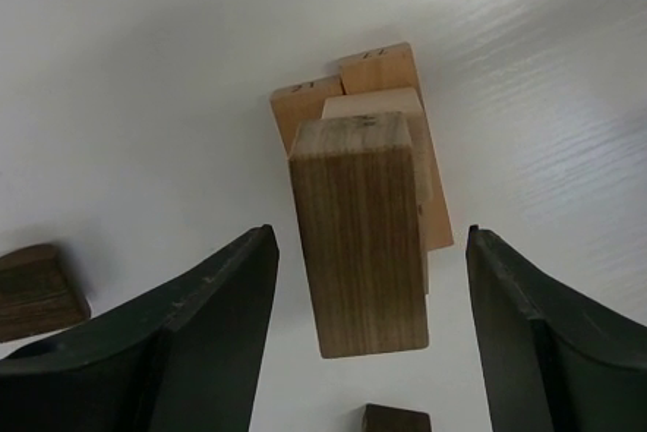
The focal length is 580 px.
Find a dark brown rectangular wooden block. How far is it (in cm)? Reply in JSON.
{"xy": [352, 172], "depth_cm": 13.3}
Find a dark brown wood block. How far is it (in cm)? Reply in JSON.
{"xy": [24, 290], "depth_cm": 20.7}
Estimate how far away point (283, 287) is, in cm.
23.1
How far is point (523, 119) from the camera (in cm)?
20.9
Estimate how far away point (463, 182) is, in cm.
21.7
